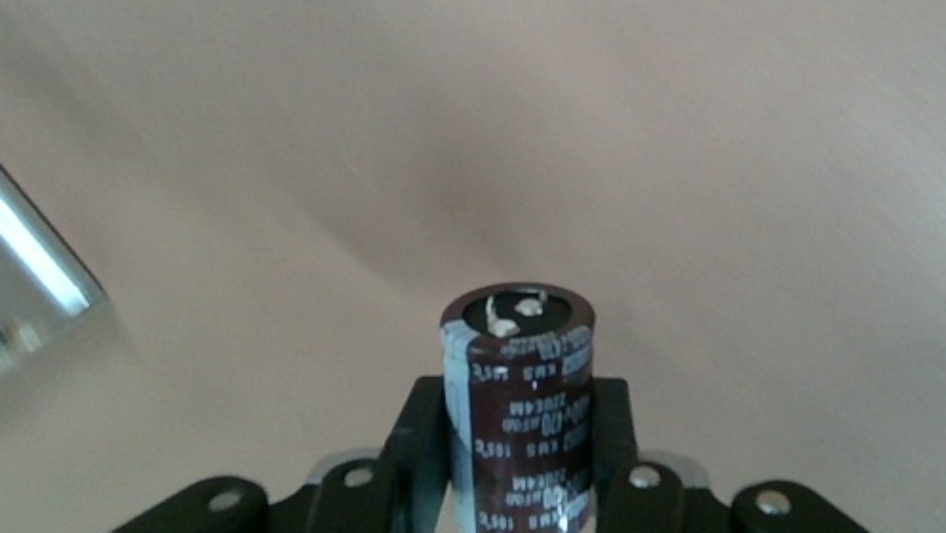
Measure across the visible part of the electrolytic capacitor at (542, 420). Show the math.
Actual size ≈ 2.6 cm
Edges: (452, 420), (591, 420)
Size in pixels = 591 − 452 = 139 px
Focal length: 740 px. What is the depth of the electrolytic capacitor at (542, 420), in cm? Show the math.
Distance from the camera = focal length × actual size ÷ size in pixels = 740 × 2.6 ÷ 139 = 13.8 cm
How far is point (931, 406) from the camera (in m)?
0.215
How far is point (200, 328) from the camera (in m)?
0.233
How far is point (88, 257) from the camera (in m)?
0.231
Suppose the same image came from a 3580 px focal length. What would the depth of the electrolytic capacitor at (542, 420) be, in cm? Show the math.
Distance from the camera = focal length × actual size ÷ size in pixels = 3580 × 2.6 ÷ 139 = 67.0 cm
